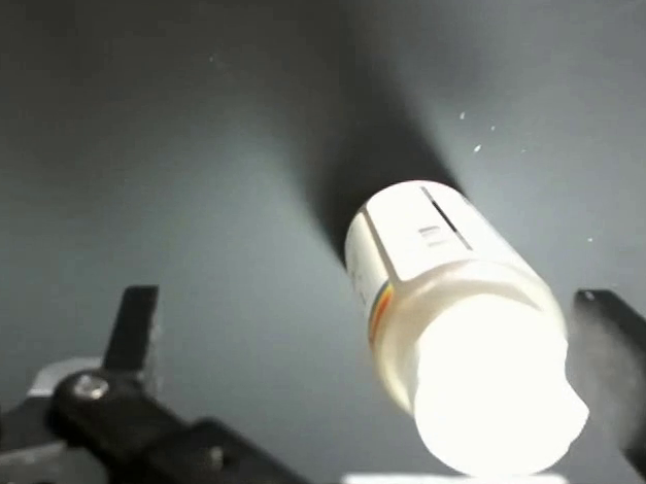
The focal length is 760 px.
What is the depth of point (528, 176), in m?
0.266
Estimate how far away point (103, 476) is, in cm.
10.5
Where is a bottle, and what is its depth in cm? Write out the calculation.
Pixel: (464, 315)
Endpoints: (373, 355), (557, 302)
Span in pixels = sqrt((557 - 373)^2 + (355 - 302)^2) = 191 px
True span ≈ 5.0 cm
Distance from the camera = focal length * true span / span in pixels = 760 * 5.0 / 191 = 19.9 cm
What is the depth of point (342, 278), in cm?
28.1
